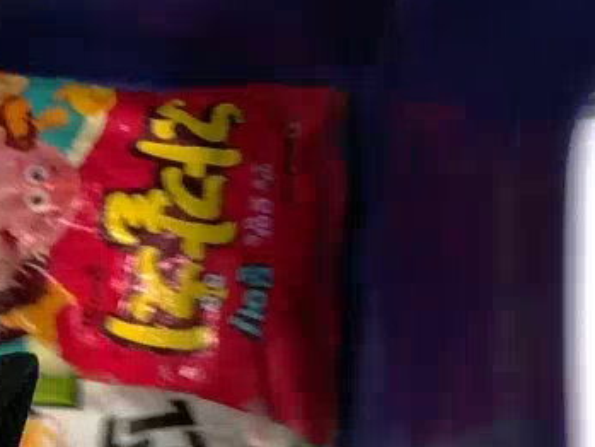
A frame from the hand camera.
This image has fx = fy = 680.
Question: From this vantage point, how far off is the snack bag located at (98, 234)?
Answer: 29.8 cm.

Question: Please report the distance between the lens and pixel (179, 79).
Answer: 37.2 cm.

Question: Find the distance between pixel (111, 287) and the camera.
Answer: 29.5 cm.

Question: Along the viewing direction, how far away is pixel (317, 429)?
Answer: 31.9 cm.

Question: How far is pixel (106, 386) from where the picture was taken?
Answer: 30.7 cm.

